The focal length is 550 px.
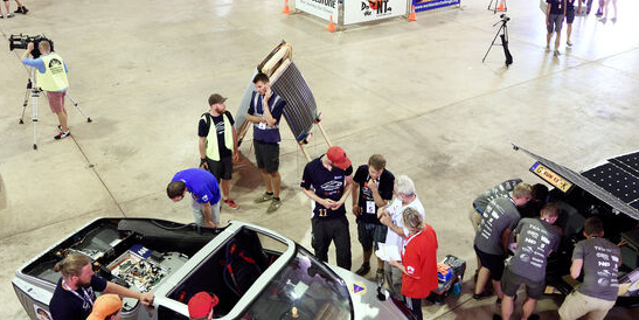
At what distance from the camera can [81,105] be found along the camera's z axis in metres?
11.1

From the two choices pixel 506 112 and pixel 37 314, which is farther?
pixel 506 112

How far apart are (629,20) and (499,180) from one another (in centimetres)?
1235

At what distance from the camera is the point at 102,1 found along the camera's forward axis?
19.4 m

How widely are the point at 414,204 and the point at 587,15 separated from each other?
15563 millimetres

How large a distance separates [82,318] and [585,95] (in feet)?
35.1

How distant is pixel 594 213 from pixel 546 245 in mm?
1217

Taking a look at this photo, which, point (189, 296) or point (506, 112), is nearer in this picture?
point (189, 296)

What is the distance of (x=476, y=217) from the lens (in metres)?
6.16

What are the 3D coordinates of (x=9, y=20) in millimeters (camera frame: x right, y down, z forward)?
(-9528, -4298, 17188)

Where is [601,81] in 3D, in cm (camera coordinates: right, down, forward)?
(639, -178, 1230)

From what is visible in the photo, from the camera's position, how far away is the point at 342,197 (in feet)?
19.3

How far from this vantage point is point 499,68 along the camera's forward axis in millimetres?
13046

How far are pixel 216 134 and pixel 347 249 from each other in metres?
2.36

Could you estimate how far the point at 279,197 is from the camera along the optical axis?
26.5ft

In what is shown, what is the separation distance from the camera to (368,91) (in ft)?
38.2

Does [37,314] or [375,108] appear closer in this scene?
[37,314]

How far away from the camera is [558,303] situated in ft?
19.9

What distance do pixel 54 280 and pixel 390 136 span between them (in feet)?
19.8

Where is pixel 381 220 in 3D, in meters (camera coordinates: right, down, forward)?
(0.63, 0.61, 5.54)

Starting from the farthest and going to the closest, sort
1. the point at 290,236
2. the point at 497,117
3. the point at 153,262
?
the point at 497,117
the point at 290,236
the point at 153,262

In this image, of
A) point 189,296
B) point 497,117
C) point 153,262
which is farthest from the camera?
point 497,117

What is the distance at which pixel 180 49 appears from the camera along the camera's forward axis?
14256 mm
